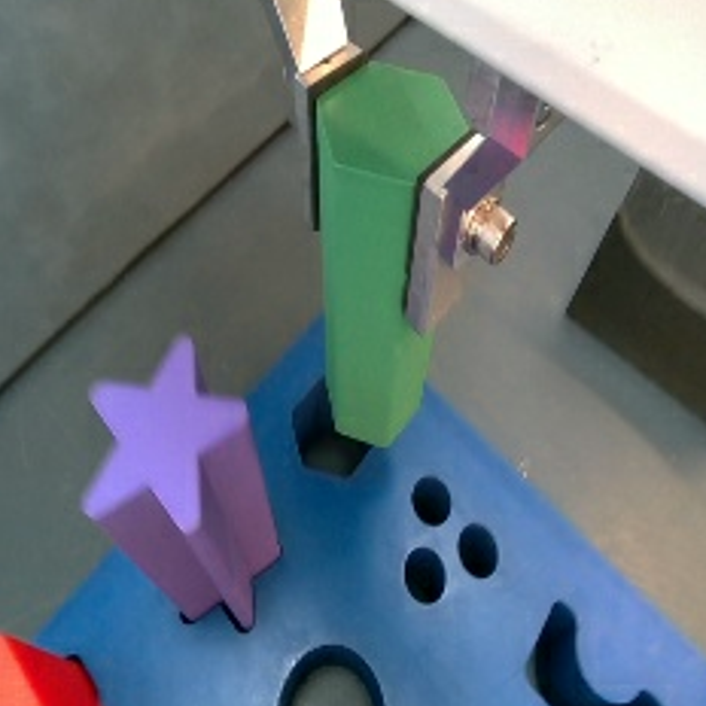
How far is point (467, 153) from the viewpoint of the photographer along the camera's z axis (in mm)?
117

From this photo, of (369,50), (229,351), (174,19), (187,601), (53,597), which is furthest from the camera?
(369,50)

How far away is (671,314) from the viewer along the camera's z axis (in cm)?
28.5

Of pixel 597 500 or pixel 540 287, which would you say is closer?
pixel 597 500

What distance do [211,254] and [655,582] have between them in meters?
0.323

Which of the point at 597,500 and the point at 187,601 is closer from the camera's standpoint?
the point at 187,601

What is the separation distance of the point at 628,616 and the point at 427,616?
0.290ft

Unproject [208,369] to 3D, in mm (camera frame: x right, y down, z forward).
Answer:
(-94, 8, 310)

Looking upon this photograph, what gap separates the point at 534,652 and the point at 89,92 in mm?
371

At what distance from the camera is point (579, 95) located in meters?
0.068

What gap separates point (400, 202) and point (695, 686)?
0.201 m

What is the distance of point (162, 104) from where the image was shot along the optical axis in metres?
0.342

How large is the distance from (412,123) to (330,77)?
0.088 ft

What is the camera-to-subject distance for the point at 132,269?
0.341 m

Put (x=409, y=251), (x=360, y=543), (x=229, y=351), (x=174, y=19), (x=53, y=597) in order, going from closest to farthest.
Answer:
(x=409, y=251) < (x=360, y=543) < (x=53, y=597) < (x=229, y=351) < (x=174, y=19)

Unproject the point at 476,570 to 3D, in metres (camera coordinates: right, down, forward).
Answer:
(0.065, 0.086, 0.250)

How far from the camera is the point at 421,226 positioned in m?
0.123

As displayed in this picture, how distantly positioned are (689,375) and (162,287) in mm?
350

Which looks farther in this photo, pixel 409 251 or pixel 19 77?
pixel 19 77

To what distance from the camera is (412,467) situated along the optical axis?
0.233m

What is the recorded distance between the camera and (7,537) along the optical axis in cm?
26.0

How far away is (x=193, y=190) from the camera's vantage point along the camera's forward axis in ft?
1.183

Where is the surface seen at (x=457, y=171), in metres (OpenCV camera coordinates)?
(0.025, -0.033, 0.114)
